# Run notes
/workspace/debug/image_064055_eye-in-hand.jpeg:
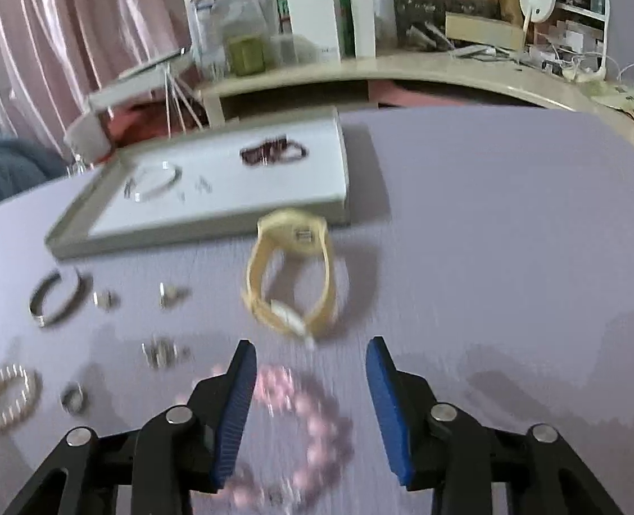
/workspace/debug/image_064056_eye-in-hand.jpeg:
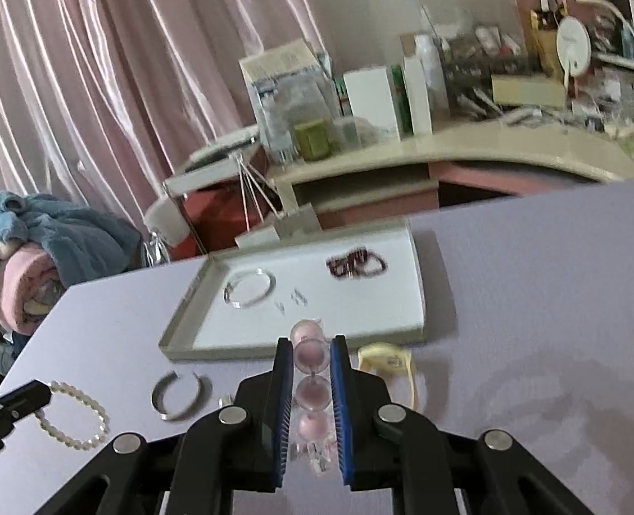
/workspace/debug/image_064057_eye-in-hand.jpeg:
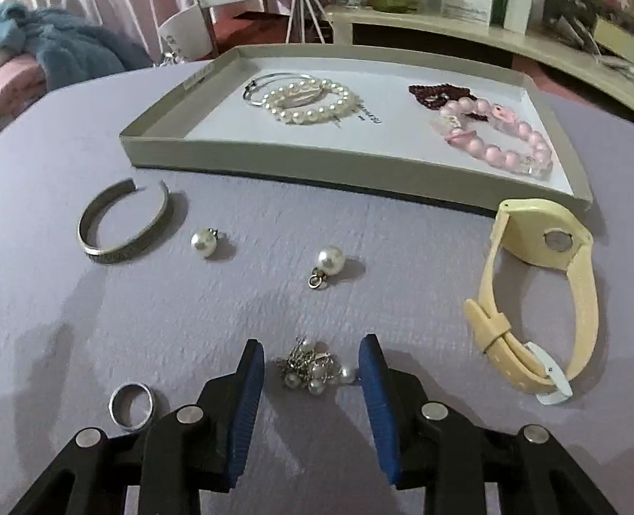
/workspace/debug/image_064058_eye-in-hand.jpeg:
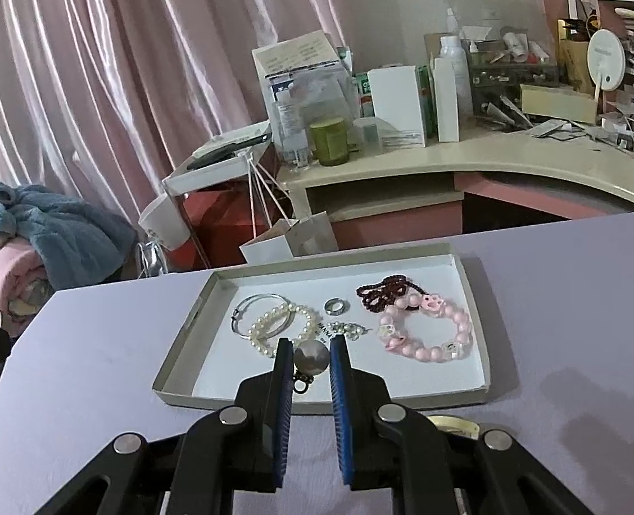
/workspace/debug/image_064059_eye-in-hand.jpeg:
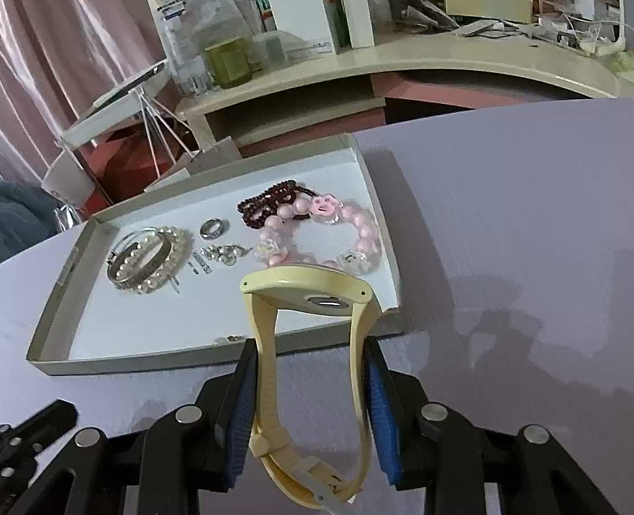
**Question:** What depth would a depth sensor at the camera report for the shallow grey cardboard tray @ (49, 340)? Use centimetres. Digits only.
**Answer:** 23.5

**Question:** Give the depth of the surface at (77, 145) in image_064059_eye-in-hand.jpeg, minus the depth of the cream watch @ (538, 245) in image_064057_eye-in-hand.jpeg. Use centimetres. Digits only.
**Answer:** 41.2

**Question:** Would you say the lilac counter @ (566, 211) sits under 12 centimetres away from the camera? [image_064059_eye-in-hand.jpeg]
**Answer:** no

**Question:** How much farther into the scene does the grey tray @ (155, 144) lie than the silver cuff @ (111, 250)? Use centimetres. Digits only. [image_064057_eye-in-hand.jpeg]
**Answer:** 3.3

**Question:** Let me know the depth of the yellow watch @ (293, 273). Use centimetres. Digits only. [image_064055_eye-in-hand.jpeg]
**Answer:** 23.1

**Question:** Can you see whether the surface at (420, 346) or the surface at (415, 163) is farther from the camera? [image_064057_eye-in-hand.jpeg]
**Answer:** surface at (415, 163)

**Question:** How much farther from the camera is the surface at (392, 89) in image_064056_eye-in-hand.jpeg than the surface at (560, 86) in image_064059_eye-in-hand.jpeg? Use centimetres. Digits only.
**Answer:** 33.9

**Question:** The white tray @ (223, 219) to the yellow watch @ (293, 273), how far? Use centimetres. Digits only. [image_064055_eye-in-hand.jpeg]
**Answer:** 6.7

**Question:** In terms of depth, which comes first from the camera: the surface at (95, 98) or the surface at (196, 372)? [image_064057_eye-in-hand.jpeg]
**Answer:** surface at (196, 372)

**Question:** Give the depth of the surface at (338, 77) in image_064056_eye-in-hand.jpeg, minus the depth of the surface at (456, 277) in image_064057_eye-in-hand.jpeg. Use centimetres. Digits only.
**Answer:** 65.8

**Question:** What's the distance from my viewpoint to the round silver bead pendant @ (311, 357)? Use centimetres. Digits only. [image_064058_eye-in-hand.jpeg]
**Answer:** 12.4

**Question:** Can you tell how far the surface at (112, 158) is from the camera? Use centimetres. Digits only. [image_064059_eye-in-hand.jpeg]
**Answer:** 65.4

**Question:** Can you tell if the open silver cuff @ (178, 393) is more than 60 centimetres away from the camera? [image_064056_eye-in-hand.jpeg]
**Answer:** no

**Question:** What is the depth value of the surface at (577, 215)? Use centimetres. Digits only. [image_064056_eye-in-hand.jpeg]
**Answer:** 37.6

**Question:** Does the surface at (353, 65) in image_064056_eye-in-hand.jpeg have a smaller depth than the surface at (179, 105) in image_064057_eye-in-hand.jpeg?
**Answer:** no

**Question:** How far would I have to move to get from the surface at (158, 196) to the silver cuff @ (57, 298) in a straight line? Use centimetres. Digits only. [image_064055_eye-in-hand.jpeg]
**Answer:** 15.0

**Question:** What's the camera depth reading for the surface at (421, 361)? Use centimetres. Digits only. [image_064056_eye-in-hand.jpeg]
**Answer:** 29.1

